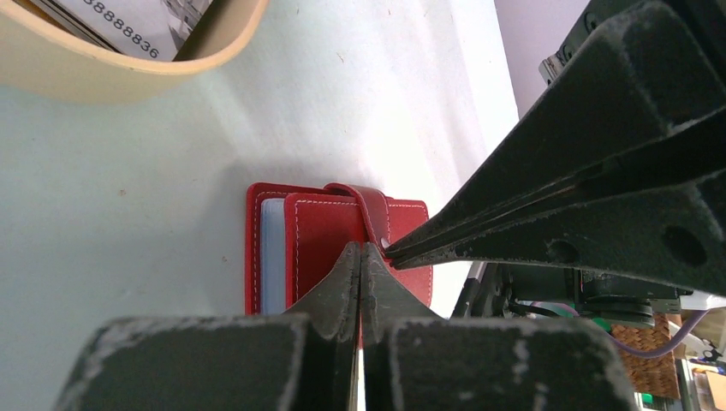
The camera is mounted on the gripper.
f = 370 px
> Compute the norm of the vector from the spot at pixel (x=36, y=368) to the spot at pixel (x=280, y=133). Report lengths in cm.
11.1
> What's the length of the vector from the spot at pixel (x=330, y=294) to the spot at pixel (x=157, y=264) (cm)?
6.2
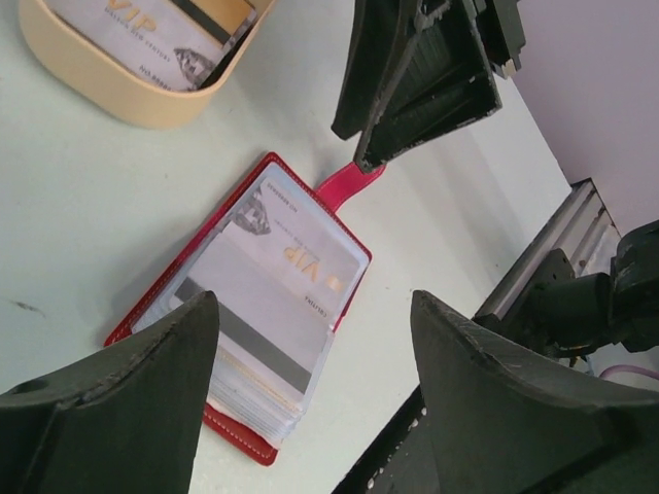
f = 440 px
> Compute the norm of the vector from the spot at pixel (x=451, y=379) to the spot at pixel (x=544, y=125). Report lengths in cm.
65.7
> What's the length of the vector from the spot at pixel (x=19, y=193) to the spot at pixel (x=491, y=217) (cm)?
39.7
